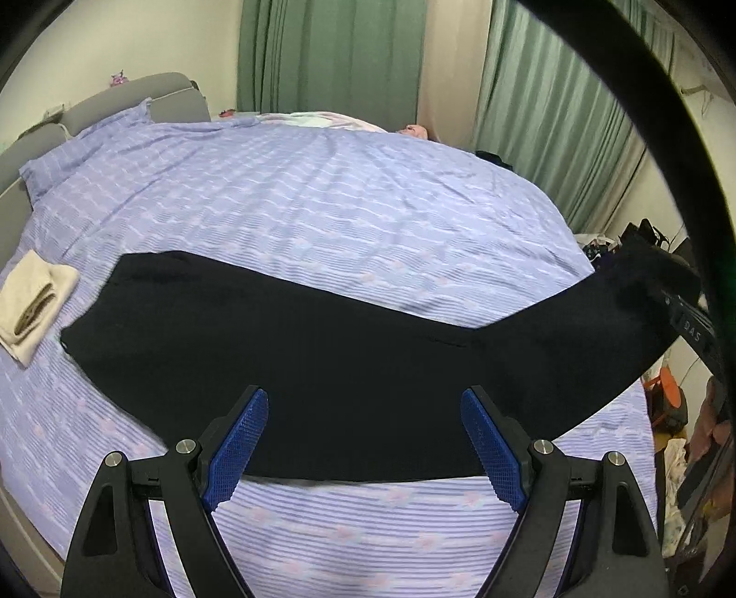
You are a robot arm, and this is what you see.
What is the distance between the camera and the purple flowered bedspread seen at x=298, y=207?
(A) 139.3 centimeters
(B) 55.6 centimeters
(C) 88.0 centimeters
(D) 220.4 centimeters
B
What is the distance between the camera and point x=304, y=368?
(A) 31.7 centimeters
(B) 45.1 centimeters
A
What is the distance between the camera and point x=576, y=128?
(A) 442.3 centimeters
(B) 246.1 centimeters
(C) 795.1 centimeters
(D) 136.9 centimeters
D
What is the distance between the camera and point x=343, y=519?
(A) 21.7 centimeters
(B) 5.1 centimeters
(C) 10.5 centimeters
A
